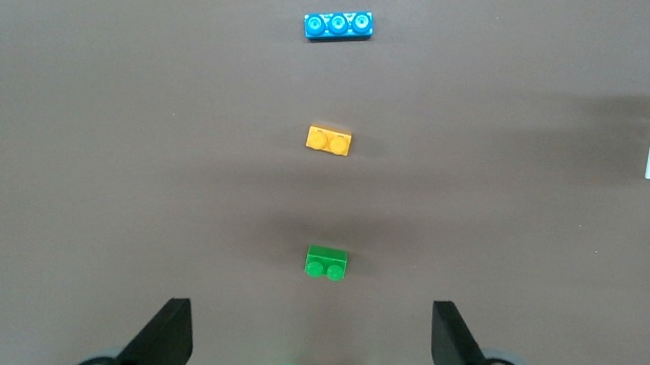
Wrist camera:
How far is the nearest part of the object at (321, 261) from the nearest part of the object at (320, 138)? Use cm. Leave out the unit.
16
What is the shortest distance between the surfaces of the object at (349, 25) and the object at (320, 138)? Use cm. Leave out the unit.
12
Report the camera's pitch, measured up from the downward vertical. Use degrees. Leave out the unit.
16
